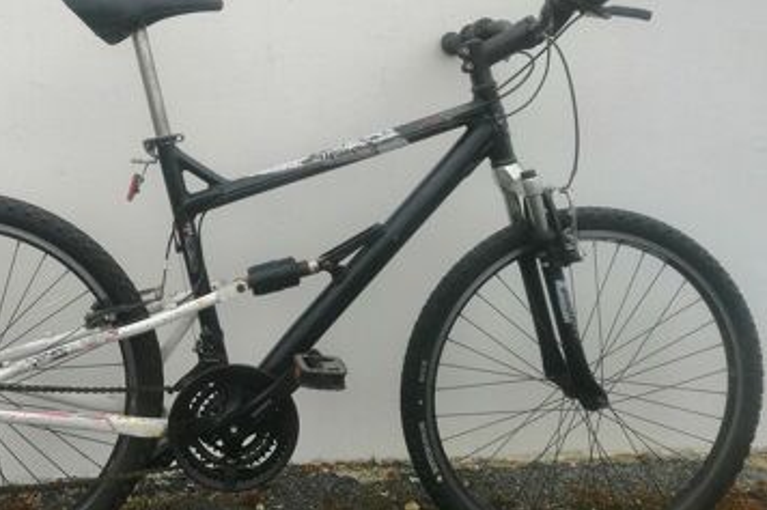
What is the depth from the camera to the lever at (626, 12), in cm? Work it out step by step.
Edges: (593, 13), (653, 17)
Physical span parallel to the image plane ≈ 8.6 cm
Apparent span = √((653 − 593)² + (17 − 13)²) = 60 px
Focal length ≈ 810 px
Depth = focal length × physical span / apparent span = 810 × 8.6 / 60 = 116.1 cm
